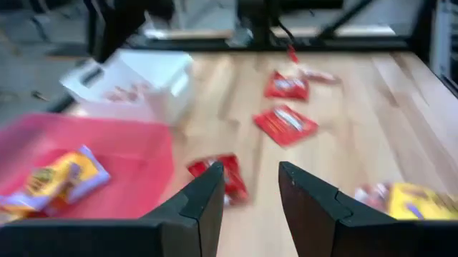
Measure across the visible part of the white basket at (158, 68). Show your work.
Physical size ≈ 21.7 cm
Edges: (61, 82), (191, 89)
Size in the image = √((191 - 61)² + (89 - 82)²) = 130 px
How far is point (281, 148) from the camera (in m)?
0.342
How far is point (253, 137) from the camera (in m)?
0.366
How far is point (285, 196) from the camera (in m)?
0.095
